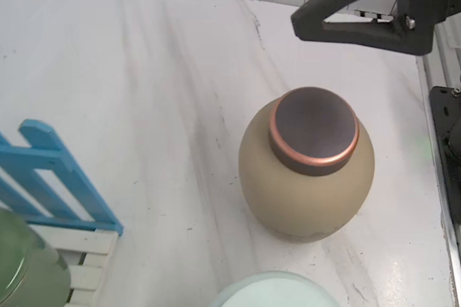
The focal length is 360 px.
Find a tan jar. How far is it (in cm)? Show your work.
Location: (307, 148)
Edges: (270, 102), (340, 226)
Size in pixels = sqrt((340 - 270)^2 + (226 - 102)^2) = 142 px
Real size ≈ 11.2 cm
Distance from the camera = focal length * real size / size in pixels = 360 * 11.2 / 142 = 28.4 cm
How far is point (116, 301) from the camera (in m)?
0.331
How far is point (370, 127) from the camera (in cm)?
47.1
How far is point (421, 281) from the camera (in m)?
0.379
